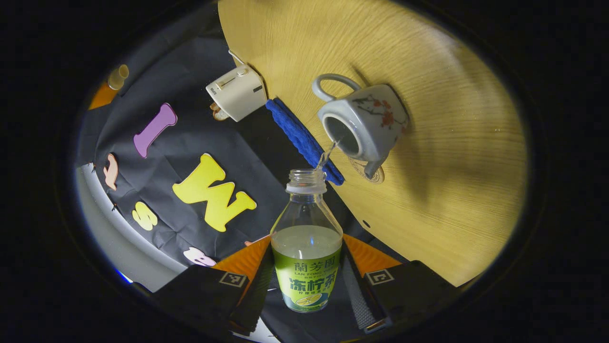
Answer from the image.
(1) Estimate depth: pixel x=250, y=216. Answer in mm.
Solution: 651
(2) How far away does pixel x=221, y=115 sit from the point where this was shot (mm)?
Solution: 452
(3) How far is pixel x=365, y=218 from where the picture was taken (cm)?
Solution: 53.2
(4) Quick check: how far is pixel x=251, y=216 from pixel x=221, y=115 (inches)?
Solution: 19.9
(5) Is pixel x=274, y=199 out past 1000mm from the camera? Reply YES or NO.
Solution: NO
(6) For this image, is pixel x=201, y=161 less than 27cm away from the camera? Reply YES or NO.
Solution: NO
